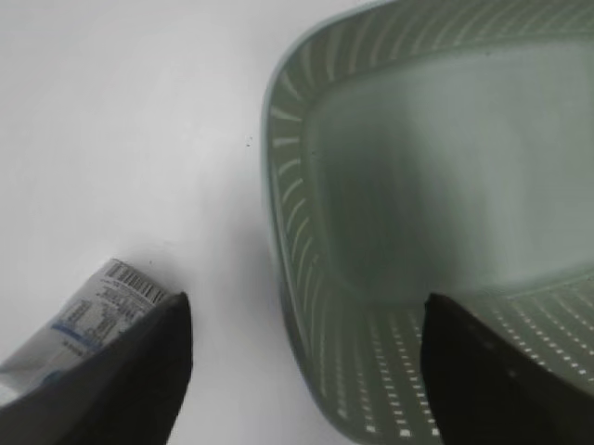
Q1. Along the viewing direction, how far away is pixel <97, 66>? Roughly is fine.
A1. 22 centimetres

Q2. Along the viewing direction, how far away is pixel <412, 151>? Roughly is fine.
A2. 23 centimetres

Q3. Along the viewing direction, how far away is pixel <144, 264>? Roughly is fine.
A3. 23 centimetres

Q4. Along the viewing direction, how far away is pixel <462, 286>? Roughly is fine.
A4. 24 centimetres

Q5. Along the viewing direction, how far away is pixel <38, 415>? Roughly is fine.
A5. 7 centimetres

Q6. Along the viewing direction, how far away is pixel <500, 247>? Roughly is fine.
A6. 24 centimetres

